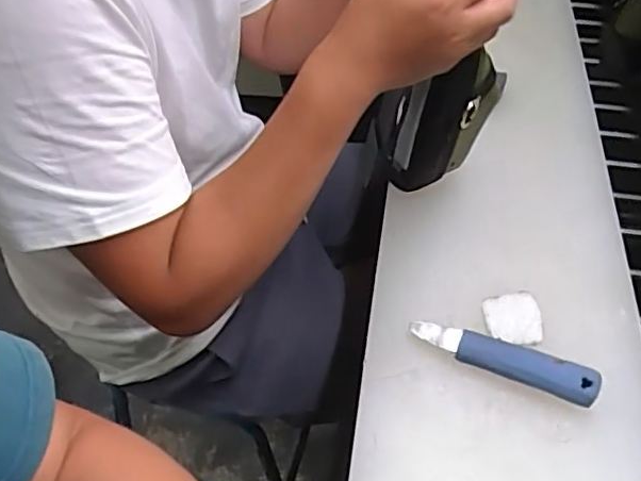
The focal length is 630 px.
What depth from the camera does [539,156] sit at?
2.111 feet

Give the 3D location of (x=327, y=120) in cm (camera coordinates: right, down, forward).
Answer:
(0.5, -8.7, 45.6)

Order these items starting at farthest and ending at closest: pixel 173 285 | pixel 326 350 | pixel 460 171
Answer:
pixel 326 350, pixel 460 171, pixel 173 285

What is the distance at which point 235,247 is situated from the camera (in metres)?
0.476

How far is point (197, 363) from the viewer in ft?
2.326

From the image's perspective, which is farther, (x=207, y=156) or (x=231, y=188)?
(x=207, y=156)

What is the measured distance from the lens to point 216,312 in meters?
0.522

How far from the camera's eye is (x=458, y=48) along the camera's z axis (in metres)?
0.467

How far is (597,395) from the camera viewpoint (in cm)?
49.9

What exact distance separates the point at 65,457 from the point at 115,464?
32 millimetres

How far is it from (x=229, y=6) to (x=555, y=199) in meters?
0.418

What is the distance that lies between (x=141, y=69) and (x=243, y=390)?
40.1 cm

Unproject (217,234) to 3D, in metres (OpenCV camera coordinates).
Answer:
(-0.077, -0.004, 0.467)

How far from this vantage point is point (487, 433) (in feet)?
1.625

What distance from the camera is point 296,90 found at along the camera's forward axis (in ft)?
1.506

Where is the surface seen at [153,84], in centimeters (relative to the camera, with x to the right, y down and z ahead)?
(-12.3, -11.5, 46.2)

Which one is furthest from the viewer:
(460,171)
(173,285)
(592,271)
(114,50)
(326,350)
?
(326,350)

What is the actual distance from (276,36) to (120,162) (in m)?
0.400

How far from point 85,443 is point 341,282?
572mm

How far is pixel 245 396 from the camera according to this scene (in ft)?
2.377

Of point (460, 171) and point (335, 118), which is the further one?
point (460, 171)

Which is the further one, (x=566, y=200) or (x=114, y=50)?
(x=566, y=200)

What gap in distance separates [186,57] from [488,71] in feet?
0.912
